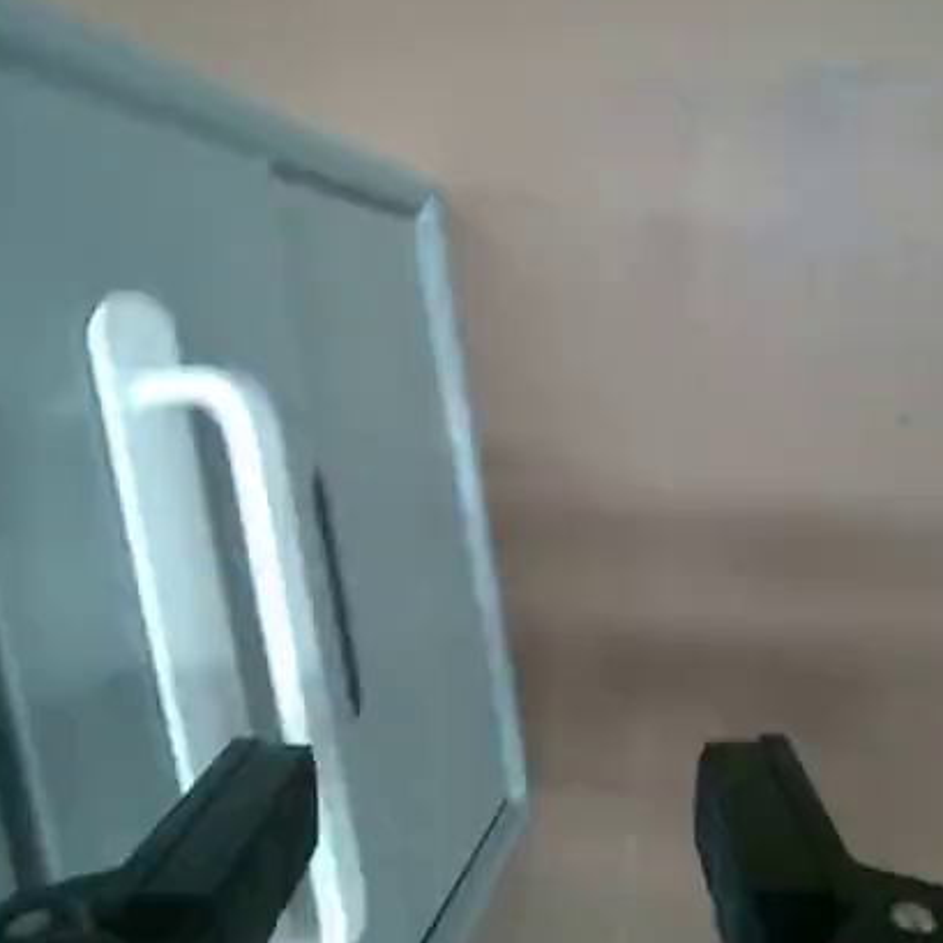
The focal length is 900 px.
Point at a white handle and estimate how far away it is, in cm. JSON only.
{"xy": [151, 390], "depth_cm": 21.8}
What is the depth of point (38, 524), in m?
0.193
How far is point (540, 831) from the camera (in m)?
0.503
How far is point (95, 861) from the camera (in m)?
0.198
